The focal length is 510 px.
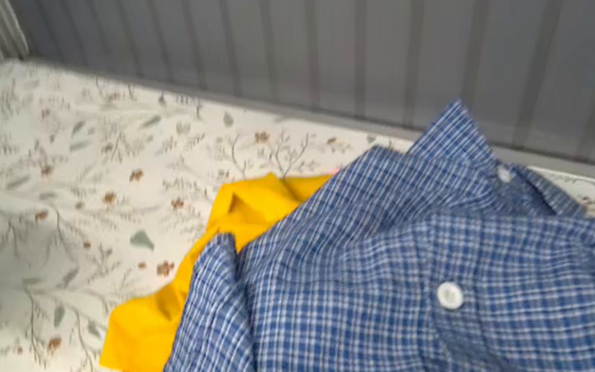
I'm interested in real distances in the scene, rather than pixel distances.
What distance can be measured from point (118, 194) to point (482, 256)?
392 millimetres

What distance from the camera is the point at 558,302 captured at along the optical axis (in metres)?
0.248

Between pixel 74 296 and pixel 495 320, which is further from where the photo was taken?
pixel 74 296

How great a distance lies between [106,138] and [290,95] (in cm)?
23.3

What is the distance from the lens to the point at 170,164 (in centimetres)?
56.2

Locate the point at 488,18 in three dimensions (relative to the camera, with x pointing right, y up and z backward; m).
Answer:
(0.169, 0.140, -0.496)

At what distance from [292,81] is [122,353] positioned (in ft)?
1.223

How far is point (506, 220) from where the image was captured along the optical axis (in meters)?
0.277

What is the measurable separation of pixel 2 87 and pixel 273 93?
0.418 meters

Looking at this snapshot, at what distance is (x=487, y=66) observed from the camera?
0.522m

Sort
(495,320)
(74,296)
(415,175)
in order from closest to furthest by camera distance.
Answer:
(495,320) < (415,175) < (74,296)

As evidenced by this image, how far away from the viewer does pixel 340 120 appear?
59.5cm

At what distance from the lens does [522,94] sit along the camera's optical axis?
1.719ft

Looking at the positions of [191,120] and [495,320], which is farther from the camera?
[191,120]

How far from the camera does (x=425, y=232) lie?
0.278 m

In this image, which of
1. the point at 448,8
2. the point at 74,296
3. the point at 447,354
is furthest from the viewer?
the point at 448,8

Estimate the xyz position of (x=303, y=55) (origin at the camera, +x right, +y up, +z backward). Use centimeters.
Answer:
(0.2, 13.9, -60.7)

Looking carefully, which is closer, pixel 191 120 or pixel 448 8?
pixel 448 8

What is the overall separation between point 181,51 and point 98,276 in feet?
1.120

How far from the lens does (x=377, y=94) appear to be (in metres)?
0.594

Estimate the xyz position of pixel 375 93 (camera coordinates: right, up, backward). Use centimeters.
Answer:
(8.3, 9.5, -59.6)

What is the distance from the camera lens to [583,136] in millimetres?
523

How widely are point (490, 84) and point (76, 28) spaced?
58.1 centimetres
